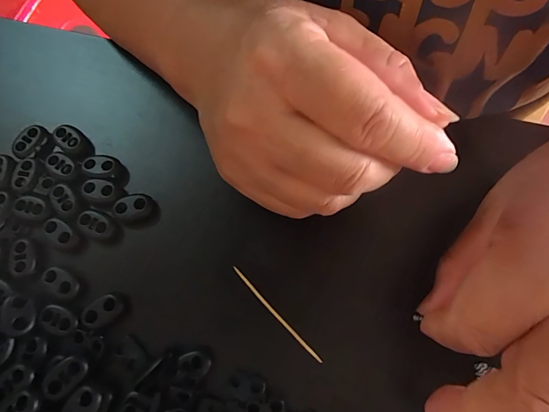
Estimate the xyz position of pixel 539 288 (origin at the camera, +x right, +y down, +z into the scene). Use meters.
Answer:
(0.087, 0.027, 0.116)

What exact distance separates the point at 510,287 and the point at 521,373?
0.088ft

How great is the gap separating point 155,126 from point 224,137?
2.386ft

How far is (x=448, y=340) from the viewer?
142 mm

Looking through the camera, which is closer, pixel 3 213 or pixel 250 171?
pixel 250 171

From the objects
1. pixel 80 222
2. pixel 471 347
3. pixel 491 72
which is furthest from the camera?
pixel 80 222

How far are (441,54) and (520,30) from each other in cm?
3.0

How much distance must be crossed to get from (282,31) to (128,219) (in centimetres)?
12.9

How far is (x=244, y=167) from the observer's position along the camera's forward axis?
0.136 metres

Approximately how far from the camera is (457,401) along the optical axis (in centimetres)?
13.3

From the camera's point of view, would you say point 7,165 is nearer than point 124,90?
Yes

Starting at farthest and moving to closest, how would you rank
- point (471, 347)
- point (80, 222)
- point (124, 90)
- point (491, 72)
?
point (124, 90) > point (80, 222) > point (491, 72) > point (471, 347)

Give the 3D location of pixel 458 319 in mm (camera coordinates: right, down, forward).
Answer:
(68, 42, 131)

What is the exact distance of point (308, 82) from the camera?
0.362 feet

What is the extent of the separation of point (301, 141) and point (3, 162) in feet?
0.599

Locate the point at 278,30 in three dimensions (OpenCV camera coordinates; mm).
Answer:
(1, -56, 112)

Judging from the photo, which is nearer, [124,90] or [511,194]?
[511,194]

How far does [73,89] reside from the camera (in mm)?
644

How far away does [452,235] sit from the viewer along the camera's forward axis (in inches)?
8.33

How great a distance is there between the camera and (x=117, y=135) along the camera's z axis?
732 mm

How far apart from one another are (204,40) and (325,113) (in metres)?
0.075

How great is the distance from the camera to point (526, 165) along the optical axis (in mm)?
147

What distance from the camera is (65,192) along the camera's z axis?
19.4cm
